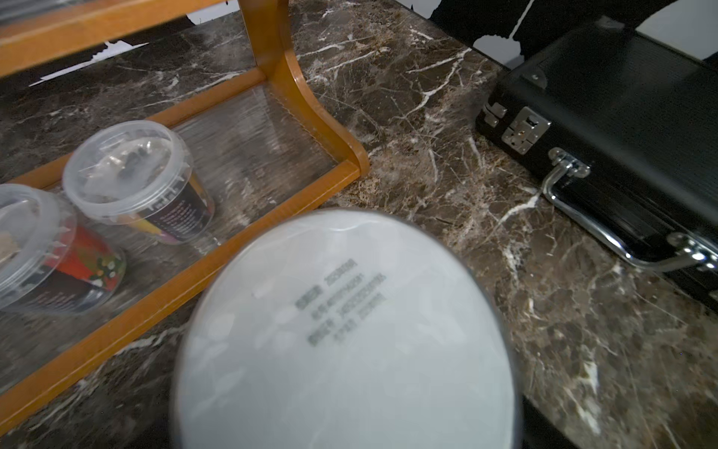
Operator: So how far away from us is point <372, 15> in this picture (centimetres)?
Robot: 40.7
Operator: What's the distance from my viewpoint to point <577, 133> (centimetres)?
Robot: 21.6
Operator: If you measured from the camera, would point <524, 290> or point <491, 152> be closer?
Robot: point <524, 290>
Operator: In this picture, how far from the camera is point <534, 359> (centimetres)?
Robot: 19.0
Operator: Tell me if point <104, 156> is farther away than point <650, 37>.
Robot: no
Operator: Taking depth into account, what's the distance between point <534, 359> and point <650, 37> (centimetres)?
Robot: 36.0
